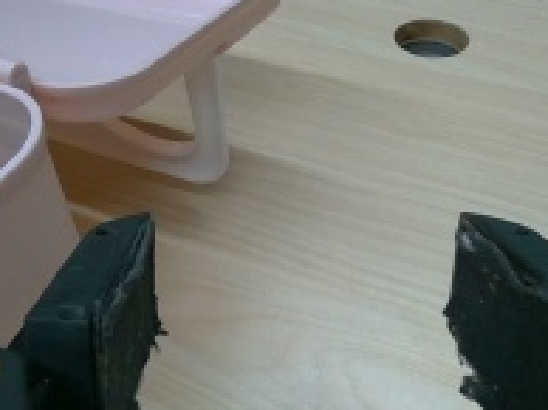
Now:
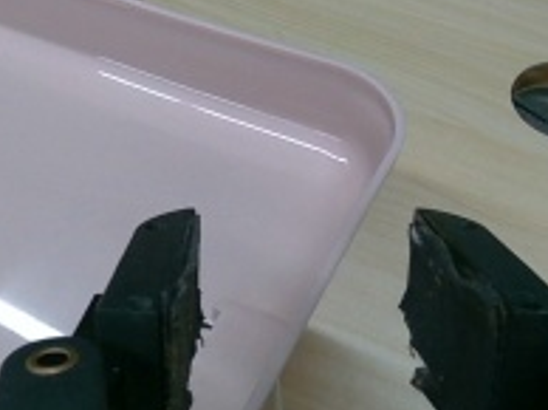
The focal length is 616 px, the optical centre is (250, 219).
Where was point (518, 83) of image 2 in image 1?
[401, 34]
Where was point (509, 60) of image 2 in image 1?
[393, 18]
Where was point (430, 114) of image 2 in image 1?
[339, 47]
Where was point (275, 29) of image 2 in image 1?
hidden
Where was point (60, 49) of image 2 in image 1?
out of view
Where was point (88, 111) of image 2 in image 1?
out of view
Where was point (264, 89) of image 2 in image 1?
out of view
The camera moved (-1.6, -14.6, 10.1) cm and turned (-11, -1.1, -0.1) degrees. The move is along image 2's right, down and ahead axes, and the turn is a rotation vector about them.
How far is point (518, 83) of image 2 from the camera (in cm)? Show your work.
In image 1: (401, 34)
Lens distortion: small
Without the rotation = (401, 34) rotated by (11, 1.1, 0.1) degrees = (427, -106)
Disparity in y = -106 - 83 = -189 px
Pixels from centre = -106 - 219 = -325 px
Depth = (focal length · move down - pixels from centre · move ahead) / disparity = (616 · (-14.6) - (-325) · 10.1) / (-189) = (-8993.6 - (-3282.5)) / (-189) = -5711.1 / (-189) = 30.2 cm
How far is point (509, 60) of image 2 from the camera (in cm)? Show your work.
In image 1: (393, 18)
Lens distortion: small
Without the rotation = (393, 18) rotated by (11, 1.1, 0.1) degrees = (419, -125)
Disparity in y = -125 - 60 = -185 px
Pixels from centre = -125 - 219 = -344 px
Depth = (focal length · move down - pixels from centre · move ahead) / disparity = (616 · (-14.6) - (-344) · 10.1) / (-185) = (-8993.6 - (-3474.4)) / (-185) = -5519.2 / (-185) = 29.8 cm
